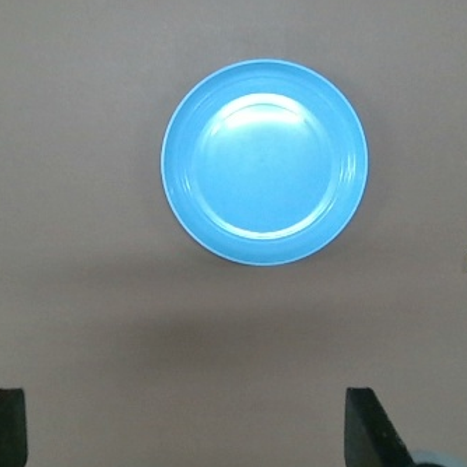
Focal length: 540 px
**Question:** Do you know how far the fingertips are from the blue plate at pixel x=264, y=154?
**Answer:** It measures 38.7 cm.

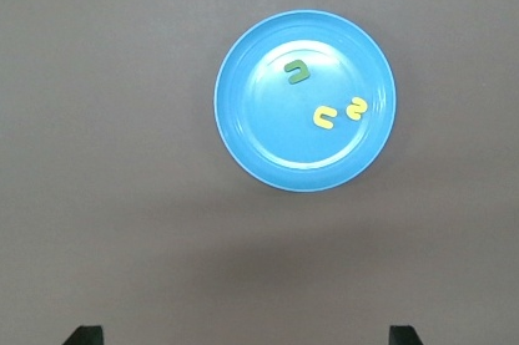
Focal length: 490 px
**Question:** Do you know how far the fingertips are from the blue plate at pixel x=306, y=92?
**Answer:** It measures 40.0 cm.

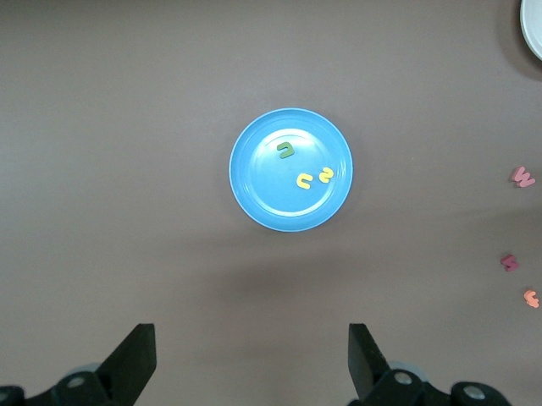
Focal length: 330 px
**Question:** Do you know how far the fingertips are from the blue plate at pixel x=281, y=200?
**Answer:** It measures 39.0 cm.

